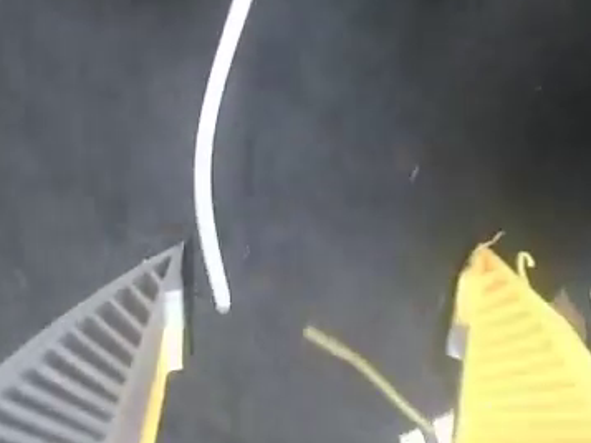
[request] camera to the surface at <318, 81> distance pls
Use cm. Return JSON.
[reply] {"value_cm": 16.1}
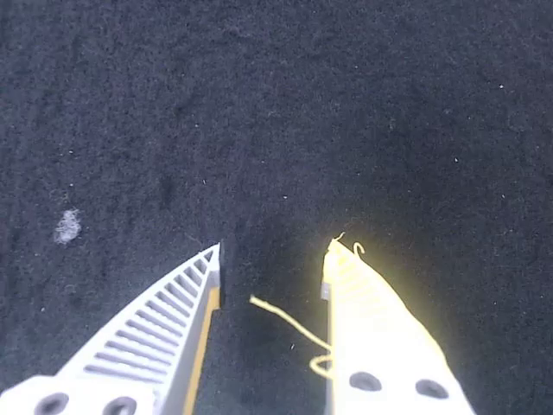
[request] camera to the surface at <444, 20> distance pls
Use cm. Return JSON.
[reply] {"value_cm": 19.5}
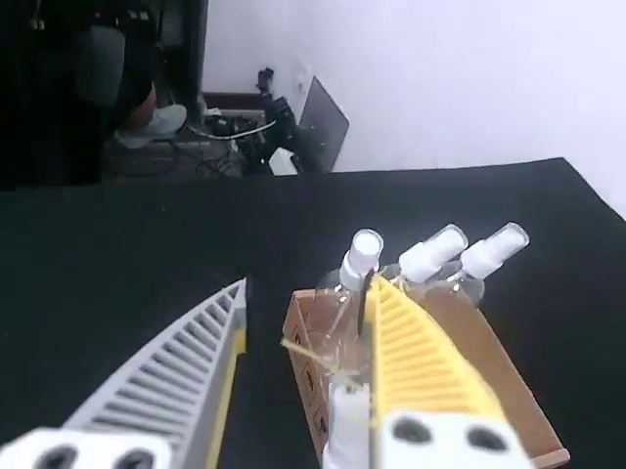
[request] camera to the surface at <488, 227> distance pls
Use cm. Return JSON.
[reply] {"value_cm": 55.6}
